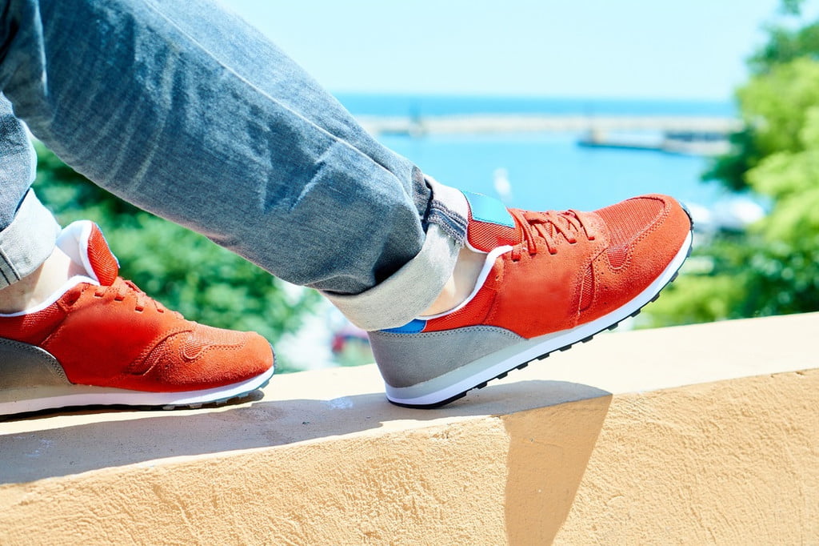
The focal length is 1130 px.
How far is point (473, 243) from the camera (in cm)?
90.8
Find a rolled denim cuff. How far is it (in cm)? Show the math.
Location: (415, 272)
Edges: (365, 328), (468, 205)
Apparent span = √((468 − 365)² + (328 − 205)²) = 160 px
True span ≈ 12.5 cm
Distance from the camera = focal length × true span / apparent span = 1130 × 12.5 / 160 = 88.3 cm
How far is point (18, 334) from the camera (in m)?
0.874
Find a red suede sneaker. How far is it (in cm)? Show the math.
Location: (534, 293)
Edges: (384, 376), (684, 211)
Apparent span = √((684 − 384)² + (376 − 211)²) = 342 px
True span ≈ 28.3 cm
Distance from the camera = focal length × true span / apparent span = 1130 × 28.3 / 342 = 93.5 cm
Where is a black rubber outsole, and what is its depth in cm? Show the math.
Location: (552, 351)
Edges: (397, 405), (692, 247)
Apparent span = √((692 − 397)² + (405 − 247)²) = 335 px
True span ≈ 27.5 cm
Distance from the camera = focal length × true span / apparent span = 1130 × 27.5 / 335 = 92.8 cm
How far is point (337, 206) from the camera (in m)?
0.816
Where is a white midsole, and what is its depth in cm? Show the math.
Location: (530, 347)
Edges: (395, 402), (687, 254)
Apparent span = √((687 − 395)² + (402 − 254)²) = 327 px
True span ≈ 27.2 cm
Distance from the camera = focal length × true span / apparent span = 1130 × 27.2 / 327 = 94.0 cm
